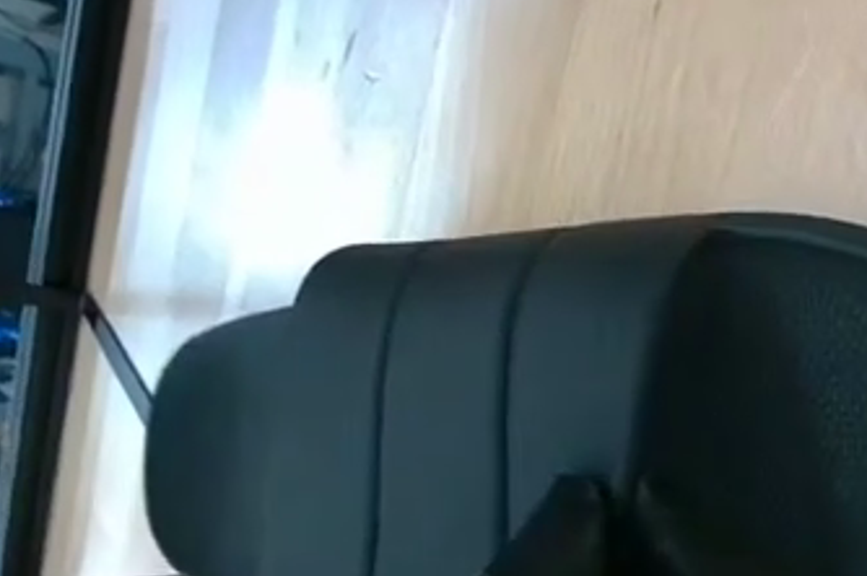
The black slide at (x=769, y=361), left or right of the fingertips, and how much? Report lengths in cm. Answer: Probably 2cm to the right.
